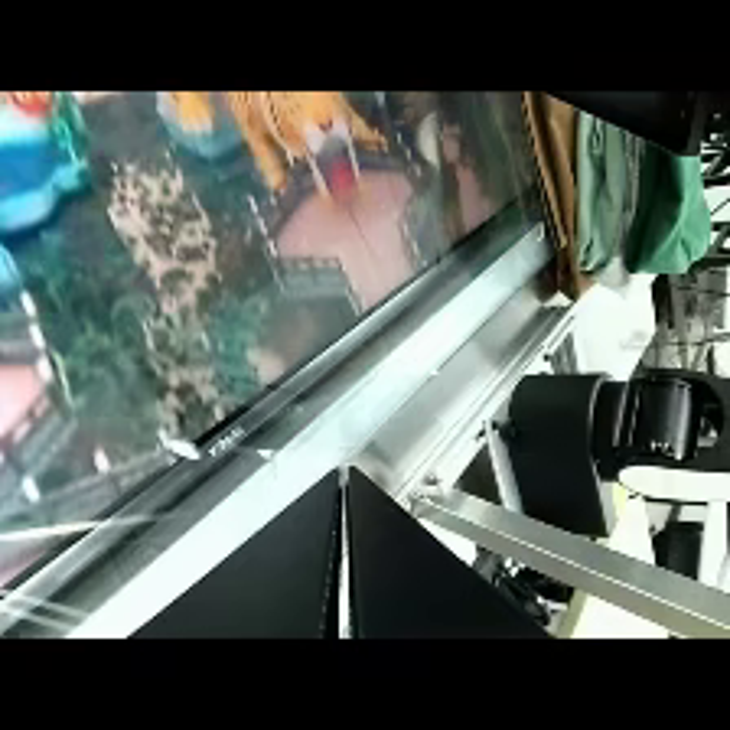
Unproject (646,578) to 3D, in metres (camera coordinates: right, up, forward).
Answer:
(0.166, -0.109, 0.424)

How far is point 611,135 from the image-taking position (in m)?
0.764

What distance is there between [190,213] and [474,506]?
26.5 cm

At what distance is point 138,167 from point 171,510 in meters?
0.176

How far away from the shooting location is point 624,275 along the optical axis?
0.796 m

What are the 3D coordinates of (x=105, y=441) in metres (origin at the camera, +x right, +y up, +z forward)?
(-0.113, -0.031, 0.377)

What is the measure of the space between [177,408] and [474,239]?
36.5 cm

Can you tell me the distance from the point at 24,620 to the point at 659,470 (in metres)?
0.468

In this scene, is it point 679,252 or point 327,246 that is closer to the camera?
point 327,246

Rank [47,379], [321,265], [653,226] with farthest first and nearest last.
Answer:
[653,226], [321,265], [47,379]

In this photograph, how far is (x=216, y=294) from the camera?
0.435 meters

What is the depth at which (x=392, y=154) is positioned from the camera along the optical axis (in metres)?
0.576

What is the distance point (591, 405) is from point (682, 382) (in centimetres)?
7.0

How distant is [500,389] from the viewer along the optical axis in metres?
0.673

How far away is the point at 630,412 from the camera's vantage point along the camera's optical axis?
2.047 feet

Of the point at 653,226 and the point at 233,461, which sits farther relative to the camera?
the point at 653,226

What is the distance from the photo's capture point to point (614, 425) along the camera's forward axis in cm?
61.8

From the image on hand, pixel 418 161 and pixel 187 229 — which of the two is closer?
pixel 187 229

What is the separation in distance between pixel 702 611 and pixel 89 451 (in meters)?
0.312

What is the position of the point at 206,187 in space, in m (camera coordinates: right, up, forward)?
(-0.073, 0.104, 0.428)

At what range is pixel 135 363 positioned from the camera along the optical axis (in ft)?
1.284

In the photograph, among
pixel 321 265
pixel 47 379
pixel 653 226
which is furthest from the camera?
pixel 653 226

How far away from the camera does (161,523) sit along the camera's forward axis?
40.2 cm
